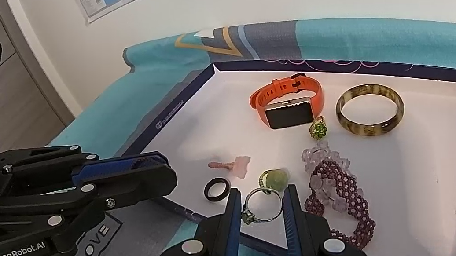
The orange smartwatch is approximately 62 millimetres in width.
